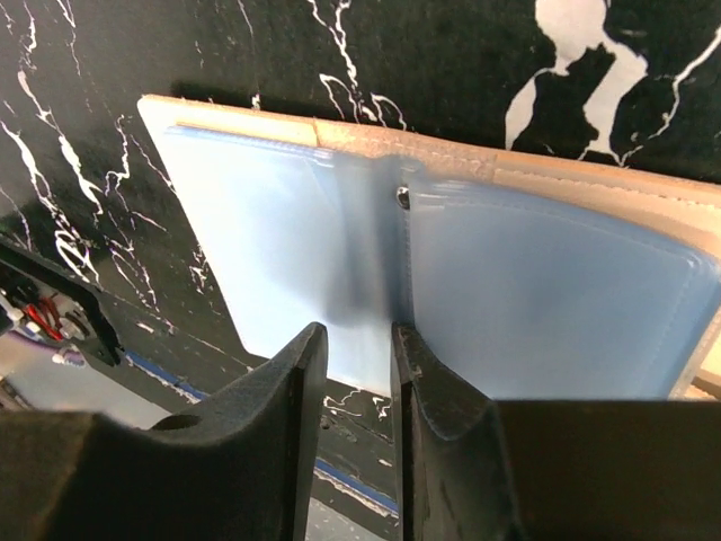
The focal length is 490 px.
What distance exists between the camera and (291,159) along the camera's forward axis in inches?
4.82

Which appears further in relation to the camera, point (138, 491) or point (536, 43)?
point (536, 43)

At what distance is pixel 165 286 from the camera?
221 mm

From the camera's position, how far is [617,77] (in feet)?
0.262

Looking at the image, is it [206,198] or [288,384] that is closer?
[288,384]

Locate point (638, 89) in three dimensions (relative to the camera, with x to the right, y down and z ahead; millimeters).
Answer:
(46, -30, 79)

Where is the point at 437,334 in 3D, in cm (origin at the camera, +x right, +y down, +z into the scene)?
(2.2, 1.8, 13.5)

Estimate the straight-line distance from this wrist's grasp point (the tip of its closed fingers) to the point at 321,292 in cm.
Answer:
1.6

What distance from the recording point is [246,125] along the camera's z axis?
0.126 meters

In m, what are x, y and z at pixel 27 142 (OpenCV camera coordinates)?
(-0.132, -0.051, 0.199)

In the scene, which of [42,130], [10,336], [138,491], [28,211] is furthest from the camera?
[10,336]

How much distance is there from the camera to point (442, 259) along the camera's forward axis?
119 millimetres

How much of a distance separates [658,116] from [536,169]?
0.022 m

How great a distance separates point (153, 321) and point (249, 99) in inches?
6.62

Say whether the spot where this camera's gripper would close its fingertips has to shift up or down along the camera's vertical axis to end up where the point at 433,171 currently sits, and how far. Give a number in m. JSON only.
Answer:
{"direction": "up", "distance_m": 0.041}

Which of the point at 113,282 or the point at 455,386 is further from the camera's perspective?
the point at 113,282

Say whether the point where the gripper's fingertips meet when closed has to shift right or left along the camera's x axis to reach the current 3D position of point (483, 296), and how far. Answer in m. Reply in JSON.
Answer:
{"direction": "right", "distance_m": 0.032}

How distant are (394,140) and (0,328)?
0.329m

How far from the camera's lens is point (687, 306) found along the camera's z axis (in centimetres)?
9.2

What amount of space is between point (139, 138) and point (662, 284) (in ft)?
0.500

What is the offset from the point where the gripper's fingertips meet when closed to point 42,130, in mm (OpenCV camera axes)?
(-118, -72, 37)

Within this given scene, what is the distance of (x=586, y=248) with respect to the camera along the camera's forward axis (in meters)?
0.097

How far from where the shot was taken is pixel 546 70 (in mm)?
85

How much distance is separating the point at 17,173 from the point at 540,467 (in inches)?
10.11

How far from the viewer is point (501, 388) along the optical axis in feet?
0.444

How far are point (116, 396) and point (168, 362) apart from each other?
0.487ft

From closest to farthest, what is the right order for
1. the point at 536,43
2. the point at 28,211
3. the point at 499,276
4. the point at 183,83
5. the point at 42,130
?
the point at 536,43 < the point at 499,276 < the point at 183,83 < the point at 42,130 < the point at 28,211
